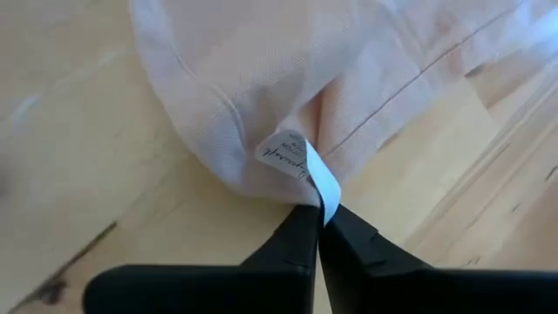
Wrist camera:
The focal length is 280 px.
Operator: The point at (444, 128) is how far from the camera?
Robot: roughly 5.1 in
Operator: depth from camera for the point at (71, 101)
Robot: roughly 3.5 in
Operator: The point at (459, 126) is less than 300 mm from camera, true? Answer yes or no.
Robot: yes
